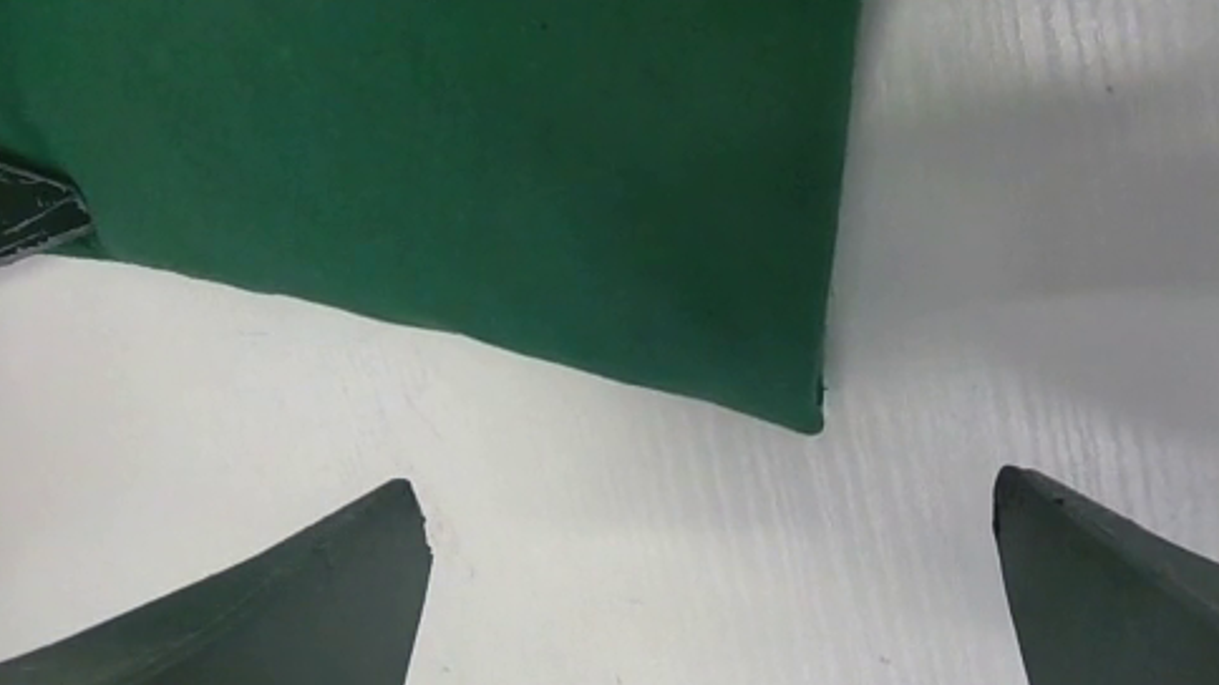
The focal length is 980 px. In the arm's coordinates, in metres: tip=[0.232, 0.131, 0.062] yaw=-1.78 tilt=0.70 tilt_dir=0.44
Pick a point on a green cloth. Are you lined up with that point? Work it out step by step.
Green cloth: at (469, 49)
Going straight down, the gripper lands at: (835, 383)
Error right in the picture: about -0.079 m
Error up in the picture: about 0.063 m
Picture right, in the arm's axes = (cos(yaw), sin(yaw)) = (cos(-1.78), sin(-1.78)) = (-0.208, -0.978)
Picture up, in the arm's axes = (-sin(yaw), cos(yaw)) = (0.978, -0.208)
Move = error right * picture right + error up * picture up = -0.079 * (-0.208, -0.978) + 0.063 * (0.978, -0.208) = (0.078, 0.064) m
Target = tip + move = (0.232, 0.131) + (0.078, 0.064) = (0.310, 0.195) m
Length of the move = sqrt(0.078^2 + 0.064^2) = 0.101 m
Lined up (within 0.02 m)? 0.101 >= 0.02, so no
